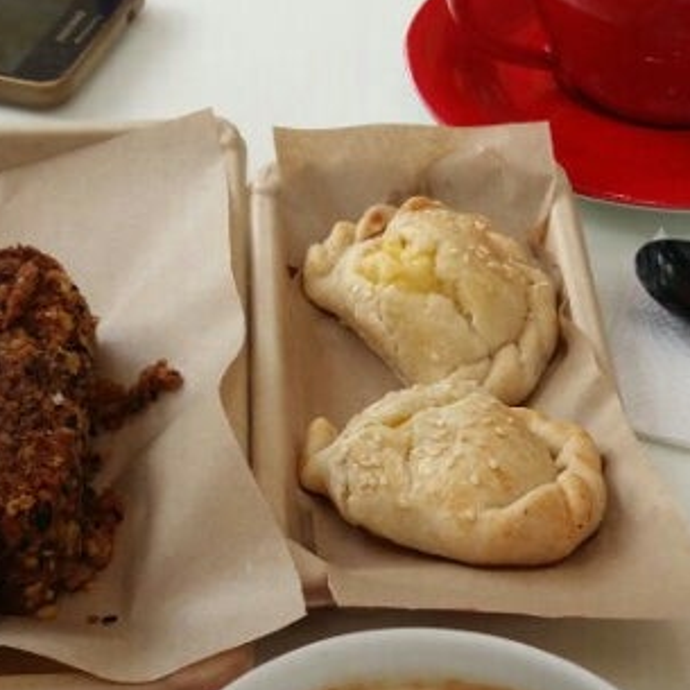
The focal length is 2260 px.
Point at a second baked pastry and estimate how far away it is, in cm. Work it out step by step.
Location: (460, 476)
Edge pixels: (304, 449), (605, 501)
Apparent size = sqrt((605 - 304)**2 + (501 - 449)**2) = 305 px
Physical size ~ 7.0 cm
Distance from the camera = focal length * physical size / apparent size = 2260 * 7.0 / 305 = 51.9 cm
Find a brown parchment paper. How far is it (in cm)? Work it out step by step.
Location: (354, 378)
Edge pixels: (290, 130), (584, 614)
Apparent size = sqrt((584 - 290)**2 + (614 - 130)**2) = 566 px
Physical size ~ 14.1 cm
Distance from the camera = focal length * physical size / apparent size = 2260 * 14.1 / 566 = 56.3 cm
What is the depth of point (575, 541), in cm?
50.7
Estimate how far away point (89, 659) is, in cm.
48.5
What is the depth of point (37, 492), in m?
0.513
